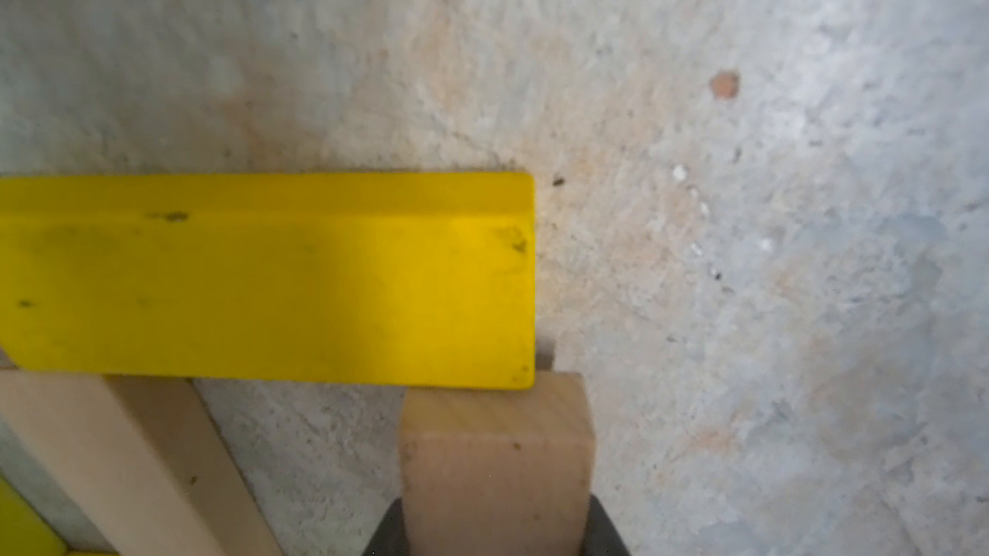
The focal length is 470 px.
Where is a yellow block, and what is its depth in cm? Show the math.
Location: (318, 279)
Endpoints: (225, 175), (225, 377)
Size in the image = 377 - 175 = 202 px
Physical size: about 2.9 cm
Depth = focal length * physical size / size in the image = 470 * 2.9 / 202 = 6.7 cm
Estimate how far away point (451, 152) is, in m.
0.066
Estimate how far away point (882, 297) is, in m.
0.074
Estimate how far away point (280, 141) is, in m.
0.067
